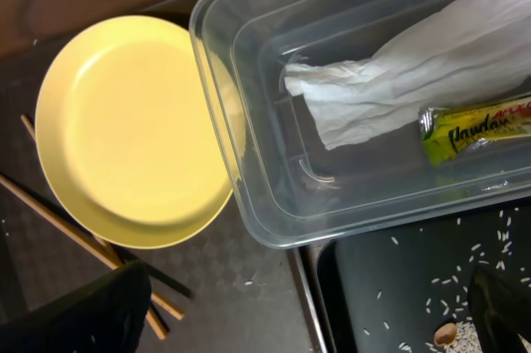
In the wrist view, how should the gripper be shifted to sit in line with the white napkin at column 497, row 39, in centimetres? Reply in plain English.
The gripper is lined up with the white napkin once it moves 12.6 cm to the right and 6.4 cm up.

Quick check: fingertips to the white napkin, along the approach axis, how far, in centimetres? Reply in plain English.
Looking down the gripper's axis, the fingertips are behind the white napkin by 15.8 cm.

